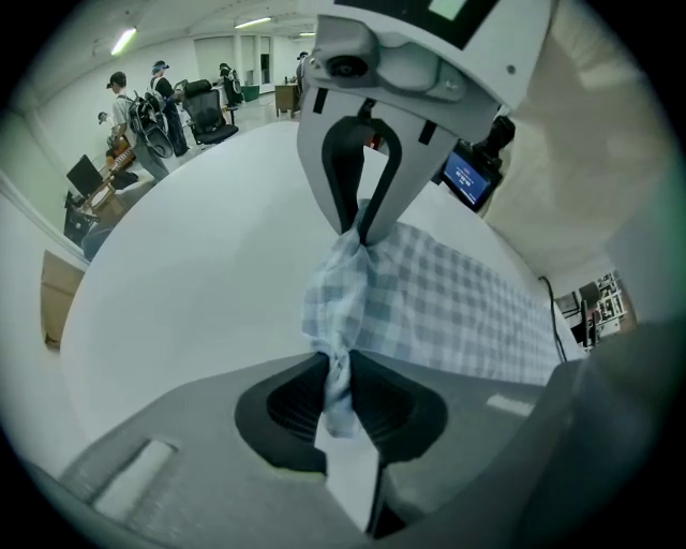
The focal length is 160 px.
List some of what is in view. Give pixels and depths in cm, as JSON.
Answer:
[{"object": "cloth", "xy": [354, 291], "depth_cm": 12.1}]

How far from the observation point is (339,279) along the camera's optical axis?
123mm

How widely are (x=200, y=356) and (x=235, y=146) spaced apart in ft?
0.945

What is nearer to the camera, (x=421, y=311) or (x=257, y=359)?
(x=257, y=359)

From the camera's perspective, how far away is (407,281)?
14.0cm

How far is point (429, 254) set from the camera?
15.5 centimetres

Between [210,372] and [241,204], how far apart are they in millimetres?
154

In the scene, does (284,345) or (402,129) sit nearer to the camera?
(402,129)

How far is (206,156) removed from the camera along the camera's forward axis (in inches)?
6.94

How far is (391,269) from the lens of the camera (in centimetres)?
13.8

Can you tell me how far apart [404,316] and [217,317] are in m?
0.148

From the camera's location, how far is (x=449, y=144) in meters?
0.064

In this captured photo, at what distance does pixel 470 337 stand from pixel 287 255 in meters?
0.177

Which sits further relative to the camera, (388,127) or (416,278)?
(416,278)

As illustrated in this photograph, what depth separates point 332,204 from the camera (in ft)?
0.380

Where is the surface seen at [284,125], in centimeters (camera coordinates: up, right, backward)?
(28.0, -10.5, -24.0)

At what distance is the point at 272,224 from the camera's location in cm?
14.2

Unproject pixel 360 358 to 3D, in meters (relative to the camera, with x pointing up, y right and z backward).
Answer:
(-0.054, 0.013, -0.094)
